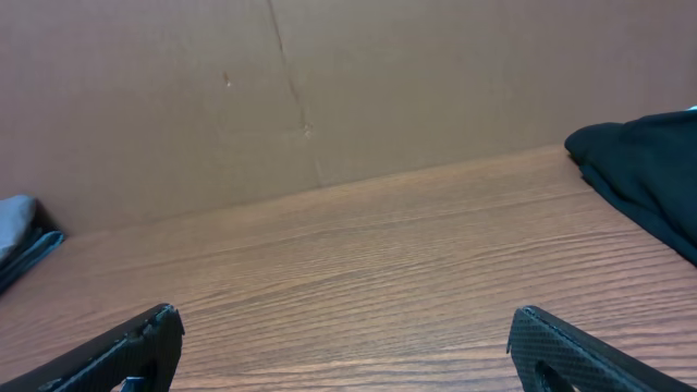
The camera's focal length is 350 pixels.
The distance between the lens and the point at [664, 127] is 17.0in.
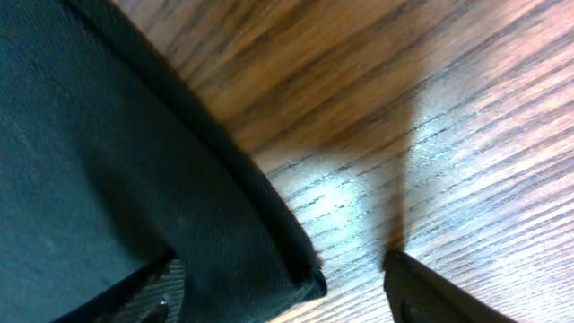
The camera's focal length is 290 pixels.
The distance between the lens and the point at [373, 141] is 2.8in.
